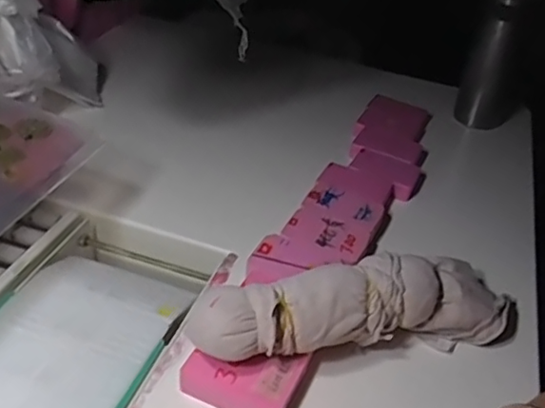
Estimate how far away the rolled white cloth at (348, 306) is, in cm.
40.7
